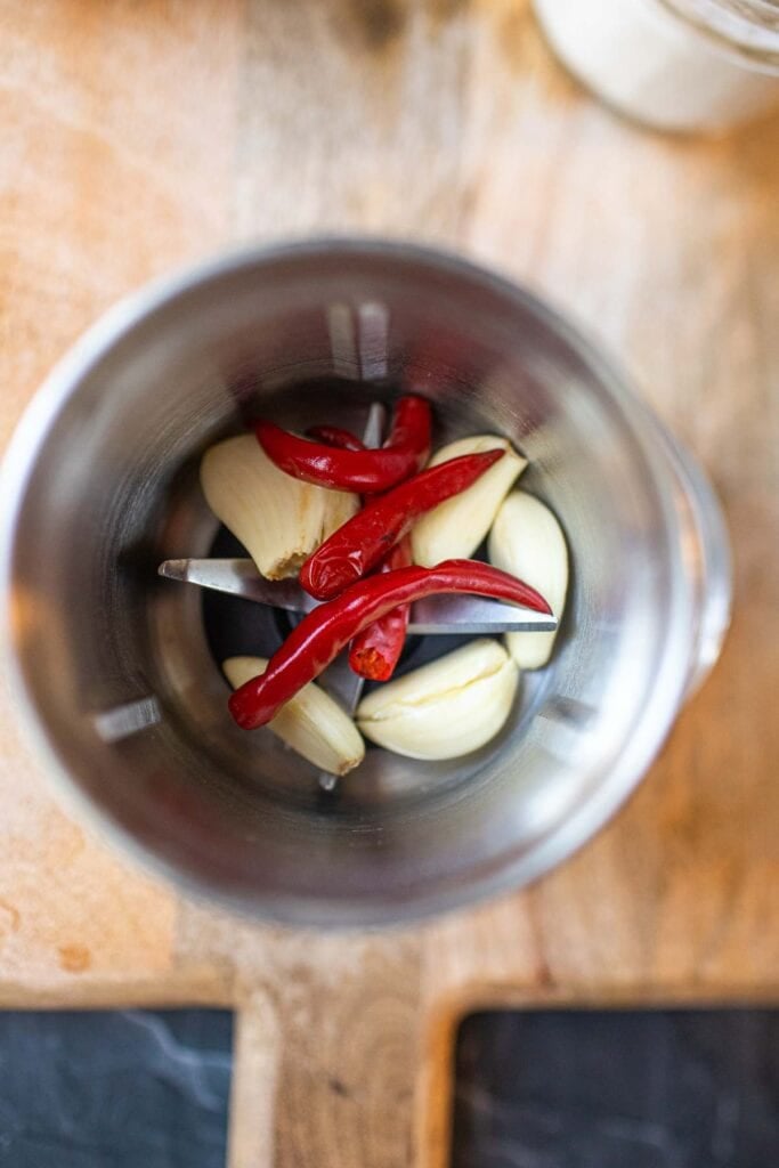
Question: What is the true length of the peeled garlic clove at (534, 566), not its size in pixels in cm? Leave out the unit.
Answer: 2.8

